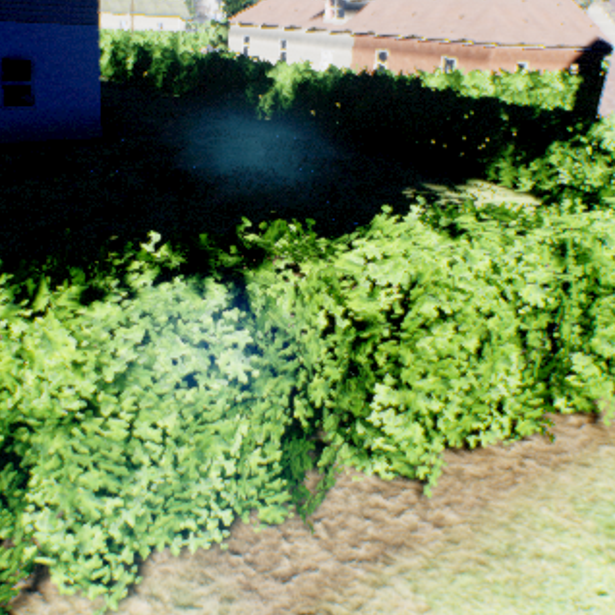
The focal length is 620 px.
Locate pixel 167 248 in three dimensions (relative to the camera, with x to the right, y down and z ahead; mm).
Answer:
(-1175, -501, 5014)

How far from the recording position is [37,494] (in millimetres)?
4153

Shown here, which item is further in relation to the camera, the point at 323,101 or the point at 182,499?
the point at 323,101

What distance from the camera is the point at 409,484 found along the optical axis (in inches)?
245

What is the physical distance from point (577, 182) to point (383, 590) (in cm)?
1286

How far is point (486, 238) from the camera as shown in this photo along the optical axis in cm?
661

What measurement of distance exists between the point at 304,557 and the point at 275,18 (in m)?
45.1

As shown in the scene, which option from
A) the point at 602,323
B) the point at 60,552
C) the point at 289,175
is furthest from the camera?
the point at 289,175

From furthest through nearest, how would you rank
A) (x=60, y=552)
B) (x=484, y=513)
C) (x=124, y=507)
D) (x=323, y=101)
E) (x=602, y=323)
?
(x=323, y=101), (x=602, y=323), (x=484, y=513), (x=124, y=507), (x=60, y=552)

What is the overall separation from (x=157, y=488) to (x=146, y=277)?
153cm

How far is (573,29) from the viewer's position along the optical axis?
35594mm

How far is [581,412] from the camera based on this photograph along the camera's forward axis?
7706 mm

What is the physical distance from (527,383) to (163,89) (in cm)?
2891

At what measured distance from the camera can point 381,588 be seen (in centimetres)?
513

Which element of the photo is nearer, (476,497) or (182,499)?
(182,499)

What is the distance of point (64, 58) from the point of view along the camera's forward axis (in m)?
17.4

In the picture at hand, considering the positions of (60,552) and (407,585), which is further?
(407,585)

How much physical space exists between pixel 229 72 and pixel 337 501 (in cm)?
2374

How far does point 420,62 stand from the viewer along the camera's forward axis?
34.3 m

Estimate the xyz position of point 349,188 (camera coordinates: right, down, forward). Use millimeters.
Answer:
(1022, -3136, 15983)

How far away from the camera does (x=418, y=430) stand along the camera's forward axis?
595cm

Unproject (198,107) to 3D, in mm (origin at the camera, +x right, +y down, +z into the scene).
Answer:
(-4998, -9144, 26872)

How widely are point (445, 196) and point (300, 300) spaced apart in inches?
480
